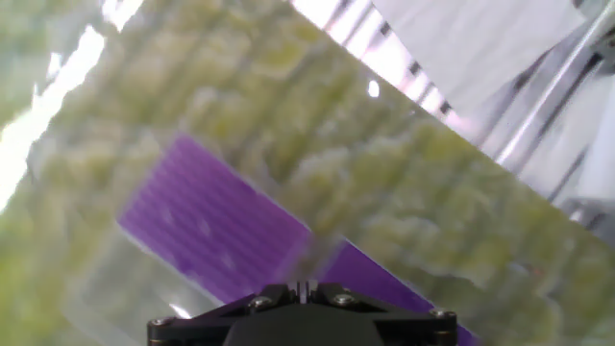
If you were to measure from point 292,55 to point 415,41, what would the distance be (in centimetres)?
10.5

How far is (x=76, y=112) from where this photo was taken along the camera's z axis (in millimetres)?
364

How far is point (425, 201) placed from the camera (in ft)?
1.204

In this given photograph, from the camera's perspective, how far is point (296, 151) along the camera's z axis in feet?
1.203

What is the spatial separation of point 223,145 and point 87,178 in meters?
0.115

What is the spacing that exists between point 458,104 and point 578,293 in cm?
18.8

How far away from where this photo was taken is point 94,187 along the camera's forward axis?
36.3 centimetres

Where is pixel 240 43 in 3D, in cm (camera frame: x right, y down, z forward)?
(-5.9, -10.6, 36.7)

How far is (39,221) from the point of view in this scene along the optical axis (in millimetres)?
362

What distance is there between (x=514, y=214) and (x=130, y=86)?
0.341 meters

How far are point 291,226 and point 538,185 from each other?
0.216 metres

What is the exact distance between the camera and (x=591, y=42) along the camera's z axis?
375 mm

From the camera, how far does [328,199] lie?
0.366m

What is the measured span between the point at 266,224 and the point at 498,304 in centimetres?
20.8

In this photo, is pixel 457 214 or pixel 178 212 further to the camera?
pixel 457 214

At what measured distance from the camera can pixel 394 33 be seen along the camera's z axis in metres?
0.371

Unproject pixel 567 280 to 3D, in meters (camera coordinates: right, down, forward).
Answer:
(0.217, 0.093, 0.367)

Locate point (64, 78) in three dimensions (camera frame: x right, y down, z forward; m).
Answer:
(-0.205, -0.076, 0.365)

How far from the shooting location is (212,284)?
317 millimetres

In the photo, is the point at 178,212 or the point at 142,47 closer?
the point at 178,212
